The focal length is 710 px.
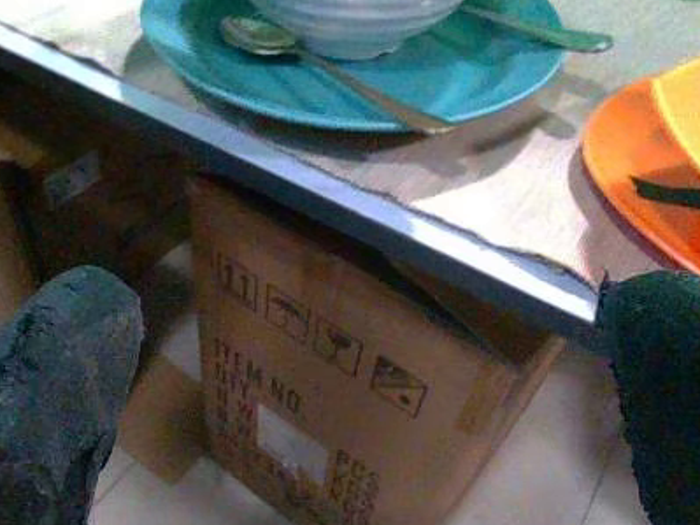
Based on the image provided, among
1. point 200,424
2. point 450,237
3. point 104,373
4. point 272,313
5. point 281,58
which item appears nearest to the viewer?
point 104,373

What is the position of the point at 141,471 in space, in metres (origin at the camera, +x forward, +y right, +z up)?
(0.894, -0.265, -0.264)

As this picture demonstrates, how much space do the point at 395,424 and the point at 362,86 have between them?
36.9 centimetres

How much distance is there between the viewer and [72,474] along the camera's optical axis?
0.074 metres

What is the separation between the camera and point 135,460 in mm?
901

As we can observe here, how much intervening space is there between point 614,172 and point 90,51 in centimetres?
29.7

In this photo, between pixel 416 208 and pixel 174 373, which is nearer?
pixel 416 208

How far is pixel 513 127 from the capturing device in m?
0.376

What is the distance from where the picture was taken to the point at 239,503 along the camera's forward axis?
0.881 meters

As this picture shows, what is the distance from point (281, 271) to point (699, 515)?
52.2cm

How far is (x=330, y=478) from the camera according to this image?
0.763 meters

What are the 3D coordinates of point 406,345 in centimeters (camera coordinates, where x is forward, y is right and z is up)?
(55.9, 4.2, -6.4)

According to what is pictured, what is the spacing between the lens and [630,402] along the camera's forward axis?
3.67 inches

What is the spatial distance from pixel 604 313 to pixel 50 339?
0.073 m

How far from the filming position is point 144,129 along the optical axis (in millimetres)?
375

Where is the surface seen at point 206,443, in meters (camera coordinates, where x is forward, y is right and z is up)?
(0.925, -0.189, -0.236)

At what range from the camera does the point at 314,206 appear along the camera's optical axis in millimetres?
337

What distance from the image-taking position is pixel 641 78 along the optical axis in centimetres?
42.3

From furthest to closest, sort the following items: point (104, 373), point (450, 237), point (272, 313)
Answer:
point (272, 313)
point (450, 237)
point (104, 373)

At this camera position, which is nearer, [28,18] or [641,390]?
[641,390]

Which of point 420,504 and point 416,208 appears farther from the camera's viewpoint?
point 420,504

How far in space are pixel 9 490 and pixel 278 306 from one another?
0.566 metres

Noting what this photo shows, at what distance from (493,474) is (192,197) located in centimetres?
55.5
